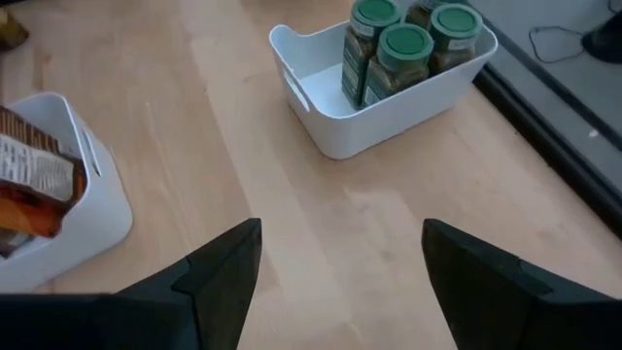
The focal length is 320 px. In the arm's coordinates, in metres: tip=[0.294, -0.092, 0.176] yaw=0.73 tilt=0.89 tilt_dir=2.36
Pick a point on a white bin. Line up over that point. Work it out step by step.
White bin: pixel (98, 220)
Going straight down, the gripper lands at: (341, 306)
Offset right in the picture ≈ -0.197 m
Offset up in the picture ≈ 0.058 m
Picture right, in the arm's axes = (cos(yaw), sin(yaw)) = (cos(0.73), sin(0.73)) = (0.745, 0.667)
Picture up, in the arm's axes = (-sin(yaw), cos(yaw)) = (-0.667, 0.745)
Move = offset right × picture right + offset up × picture up = -0.197 × (0.745, 0.667) + 0.058 × (-0.667, 0.745) = (-0.185, -0.088) m
Target = tip + move = (0.294, -0.092) + (-0.185, -0.088) = (0.109, -0.180) m
Length of the move = √((-0.185)² + (-0.088)²) = 0.205 m
Lined up before the move (within 0.02 m)? 0.205 ≥ 0.02, so no
